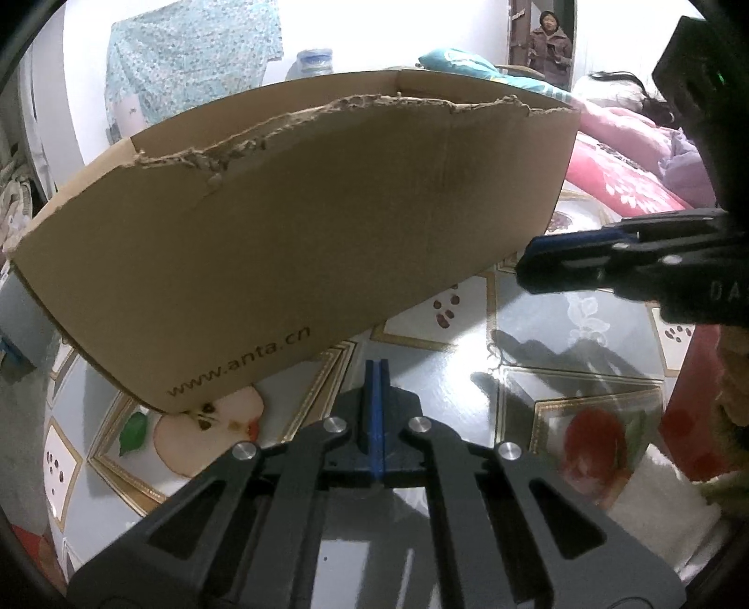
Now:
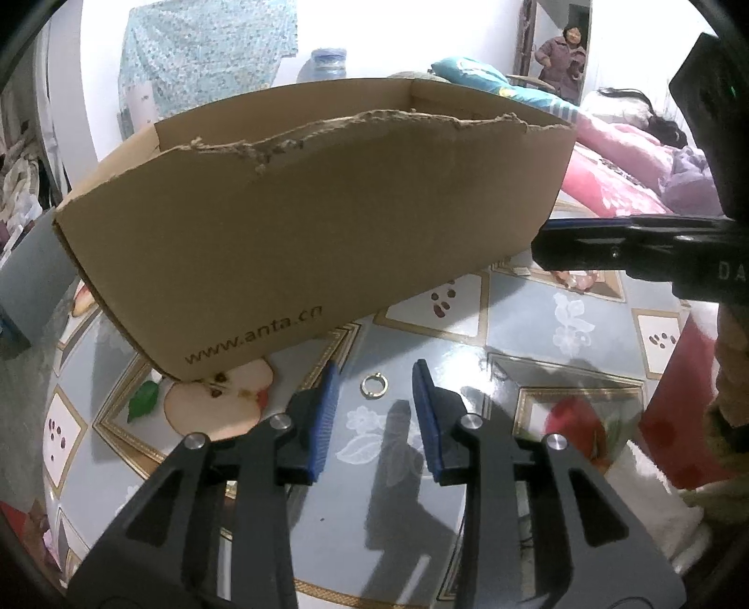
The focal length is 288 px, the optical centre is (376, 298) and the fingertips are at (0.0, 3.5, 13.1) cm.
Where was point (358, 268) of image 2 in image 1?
[346, 282]
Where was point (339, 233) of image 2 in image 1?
[319, 244]
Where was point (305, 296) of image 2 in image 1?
[290, 316]
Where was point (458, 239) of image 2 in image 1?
[458, 239]
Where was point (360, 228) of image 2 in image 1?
[342, 237]
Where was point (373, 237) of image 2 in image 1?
[360, 246]
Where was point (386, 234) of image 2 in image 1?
[374, 241]
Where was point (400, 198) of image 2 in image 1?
[387, 198]
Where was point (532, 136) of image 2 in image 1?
[535, 120]
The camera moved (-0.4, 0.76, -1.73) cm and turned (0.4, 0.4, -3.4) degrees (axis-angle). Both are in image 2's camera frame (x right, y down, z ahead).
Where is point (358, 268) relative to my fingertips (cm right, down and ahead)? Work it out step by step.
Same point in image 1: (346, 282)
Lens distortion: small
Without the rotation = (346, 282) rotated by (-0.4, -0.4, 3.4) degrees = (345, 282)
Disparity in y = 282 − 268 = 14 px
Pixels from centre = 282 − 298 = -16 px
Depth = (focal length × move down − pixels from centre × move ahead) ÷ disparity = (288 × 0.76 − (-16) × (-1.73)) ÷ 14 = (218.88 − 27.68) ÷ 14 = 191.2 ÷ 14 = 13.7 cm
Right of the camera = (x − centre x) × depth ÷ focal length = (358 − 376) × 13.7 ÷ 288 = -0.9 cm
Down from the camera = (y − centre y) × depth ÷ focal length = (268 − 298) × 13.7 ÷ 288 = -1.4 cm
From the fingertips = (right, down, depth) − fingertips = (-0.9, -1.4, 13.7) − (0.0, 3.5, 13.1) = (-0.9, -4.9, 0.6) cm
Between the fingers? no
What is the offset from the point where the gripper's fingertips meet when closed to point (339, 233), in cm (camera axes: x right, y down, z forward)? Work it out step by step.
Same point in image 1: (319, 244)
Lens distortion: small
Without the rotation = (319, 244) rotated by (-0.4, -0.4, 3.4) degrees = (320, 243)
Disparity in x = 320 − 339 = -19 px
Pixels from centre = 320 − 376 = -56 px
Depth = (focal length × move right − pixels from centre × move ahead) ÷ disparity = (288 × (-0.4) − (-56) × (-1.73)) ÷ (-19) = (-115.2 − 96.88) ÷ (-19) = -212.08 ÷ (-19) = 11.2 cm
Right of the camera = (x − centre x) × depth ÷ focal length = (339 − 376) × 11.2 ÷ 288 = -1.4 cm
Down from the camera = (y − centre y) × depth ÷ focal length = (233 − 298) × 11.2 ÷ 288 = -2.5 cm
From the fingertips = (right, down, depth) − fingertips = (-1.4, -2.5, 11.2) − (0.0, 3.5, 13.1) = (-1.4, -6.0, -1.9) cm
Between the fingers? no
